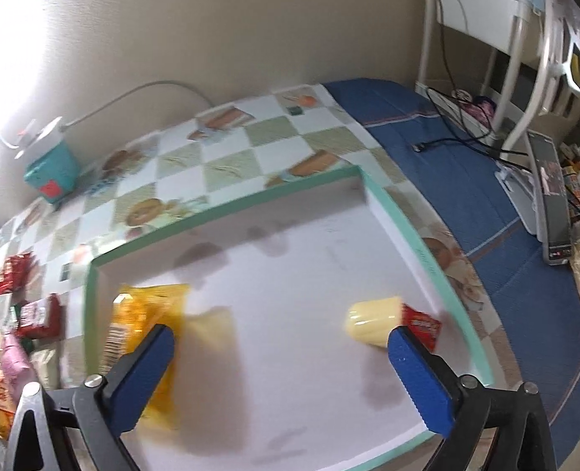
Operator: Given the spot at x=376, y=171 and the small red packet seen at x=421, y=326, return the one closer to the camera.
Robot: The small red packet seen at x=421, y=326
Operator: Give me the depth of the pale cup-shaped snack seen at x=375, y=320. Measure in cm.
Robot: 15.5cm
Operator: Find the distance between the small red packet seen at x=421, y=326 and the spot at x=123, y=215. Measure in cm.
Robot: 33.1cm
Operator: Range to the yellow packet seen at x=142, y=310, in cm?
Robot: 15.6cm
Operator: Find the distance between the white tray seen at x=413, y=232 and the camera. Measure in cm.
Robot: 19.4cm
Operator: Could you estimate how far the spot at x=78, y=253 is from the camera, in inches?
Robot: 9.6in
